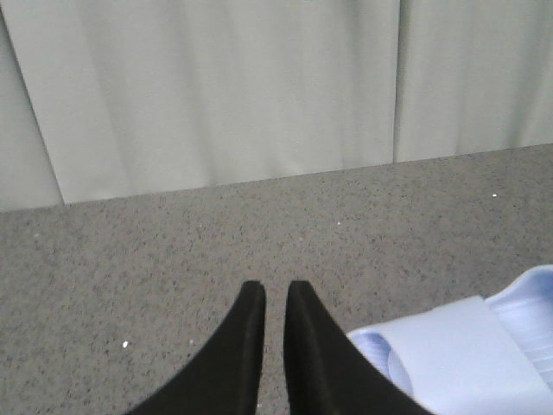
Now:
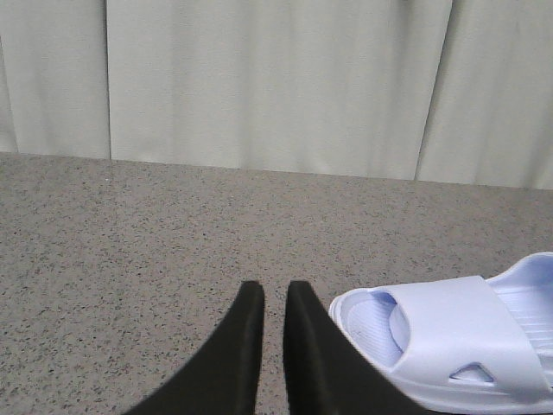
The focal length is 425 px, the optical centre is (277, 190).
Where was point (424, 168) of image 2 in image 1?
[401, 148]
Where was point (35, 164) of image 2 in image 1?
out of view
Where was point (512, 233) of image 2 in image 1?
[504, 210]
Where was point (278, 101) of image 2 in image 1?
[233, 109]
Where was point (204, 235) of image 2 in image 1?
[174, 284]
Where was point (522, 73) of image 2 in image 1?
[491, 30]
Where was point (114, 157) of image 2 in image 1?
[67, 201]
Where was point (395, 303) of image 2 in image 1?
[389, 350]
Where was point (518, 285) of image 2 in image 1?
[521, 299]
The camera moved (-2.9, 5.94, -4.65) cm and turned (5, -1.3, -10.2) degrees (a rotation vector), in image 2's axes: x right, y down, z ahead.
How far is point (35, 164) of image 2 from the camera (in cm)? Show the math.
In image 1: out of view, so can't triangulate
Depth ~ 54.8 cm
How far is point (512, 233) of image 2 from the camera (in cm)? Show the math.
In image 1: (504, 210)
Lens distortion: small
Without the rotation = (504, 210) rotated by (-5, 1.3, 10.2) degrees = (509, 290)
Parallax in y = 290 - 233 = 57 px
Pixels from centre = 290 - 190 = 100 px
Depth = (focal length * move down - pixels from centre * move ahead) / parallax = (425 * 5.94 - 100 * (-4.65)) / 57 = (2524.5 - (-465)) / 57 = 2989.5 / 57 = 52.4 cm
